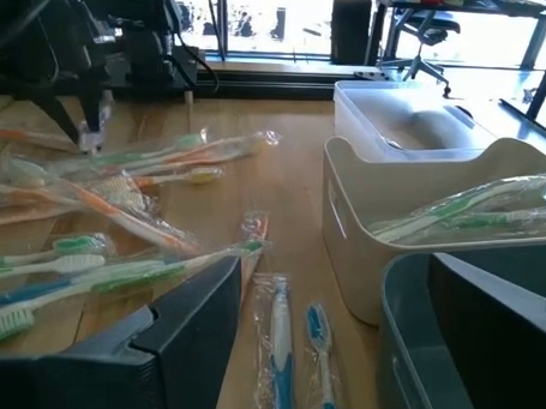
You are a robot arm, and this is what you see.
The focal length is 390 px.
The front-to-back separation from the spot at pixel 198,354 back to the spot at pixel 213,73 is 51.7 cm.
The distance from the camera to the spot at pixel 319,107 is 57.6 cm.
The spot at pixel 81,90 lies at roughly 36.4 cm from the camera.
